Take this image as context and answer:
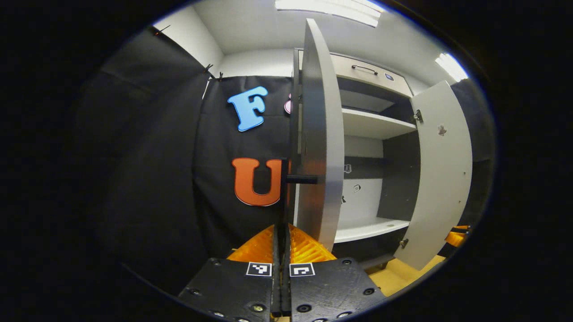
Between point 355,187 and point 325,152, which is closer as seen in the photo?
point 325,152

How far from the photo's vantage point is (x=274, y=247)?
0.088m

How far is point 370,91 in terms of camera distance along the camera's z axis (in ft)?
1.224

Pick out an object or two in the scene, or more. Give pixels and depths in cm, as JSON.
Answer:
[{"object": "dark handle", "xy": [375, 73], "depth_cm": 32.0}]

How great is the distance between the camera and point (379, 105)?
0.466 metres

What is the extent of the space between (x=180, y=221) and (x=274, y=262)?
0.674 m

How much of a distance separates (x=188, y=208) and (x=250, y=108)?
2.198 ft

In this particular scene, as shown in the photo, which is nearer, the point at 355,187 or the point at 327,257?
the point at 327,257

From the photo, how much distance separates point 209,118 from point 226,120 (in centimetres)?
10.0

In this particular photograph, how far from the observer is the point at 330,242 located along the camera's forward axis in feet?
0.308

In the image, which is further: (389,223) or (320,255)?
(389,223)

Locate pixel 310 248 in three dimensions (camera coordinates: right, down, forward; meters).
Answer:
(0.018, 0.072, 0.087)

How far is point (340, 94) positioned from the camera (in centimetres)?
43.1

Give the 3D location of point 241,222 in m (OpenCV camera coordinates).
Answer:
(-0.228, 0.355, 0.664)

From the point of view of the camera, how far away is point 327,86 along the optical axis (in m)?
0.099

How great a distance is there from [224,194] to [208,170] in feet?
0.527

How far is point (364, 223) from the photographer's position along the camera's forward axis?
46.0 cm

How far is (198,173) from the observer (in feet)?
2.093
